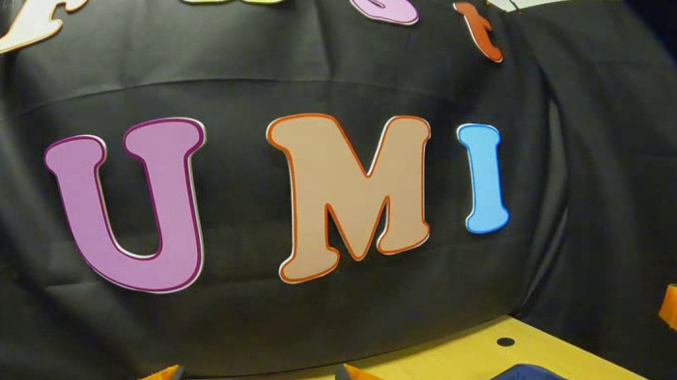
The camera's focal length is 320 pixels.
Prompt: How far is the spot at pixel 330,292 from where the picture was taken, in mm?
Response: 531 mm, roughly.

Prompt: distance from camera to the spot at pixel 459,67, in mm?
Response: Around 601 mm.

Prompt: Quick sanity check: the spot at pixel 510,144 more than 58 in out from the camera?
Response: No.

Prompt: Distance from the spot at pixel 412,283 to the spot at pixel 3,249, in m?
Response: Around 0.81 m.

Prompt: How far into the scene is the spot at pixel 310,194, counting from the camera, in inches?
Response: 19 in from the camera.

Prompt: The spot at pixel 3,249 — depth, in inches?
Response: I'd estimate 11 in.

